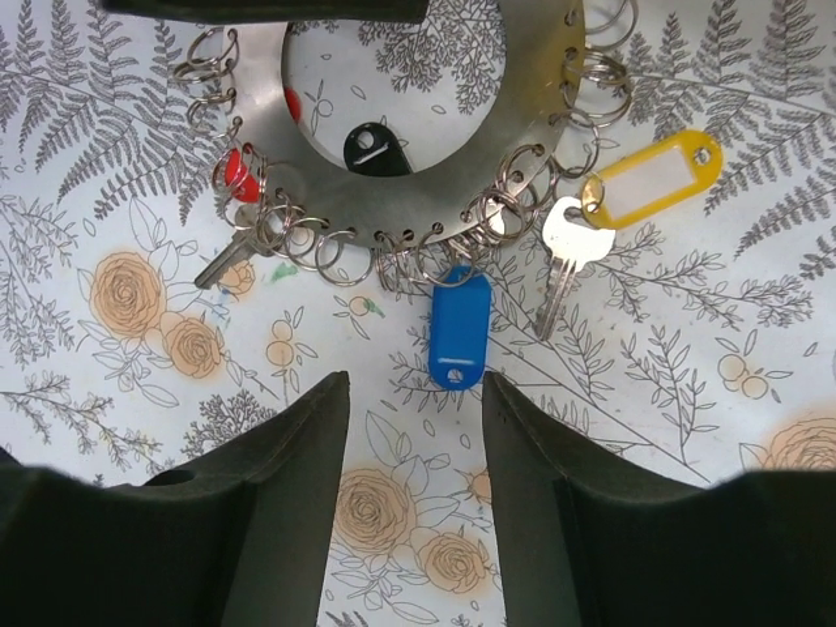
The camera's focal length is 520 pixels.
Suppose the image is mirrored across its vertical midline. Is the yellow tag near [681, 166] then left or right of centre?
left
To slide the yellow tag near [681, 166] toward the centre of the photo, which side of it should you push on, right or left?
right
Sorting the blue tag near [460, 325] and the yellow tag near [681, 166] by pixel row counted from the top, smallest first, which ends up first in the list: the yellow tag near [681, 166] or the blue tag near [460, 325]?
the yellow tag
